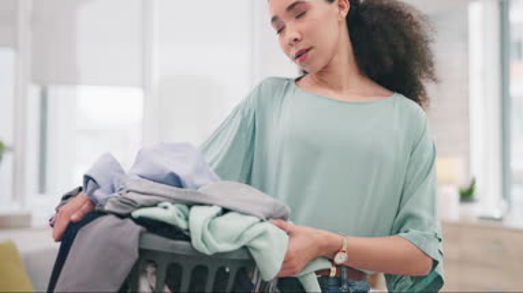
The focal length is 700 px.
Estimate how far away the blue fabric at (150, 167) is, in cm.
91.4
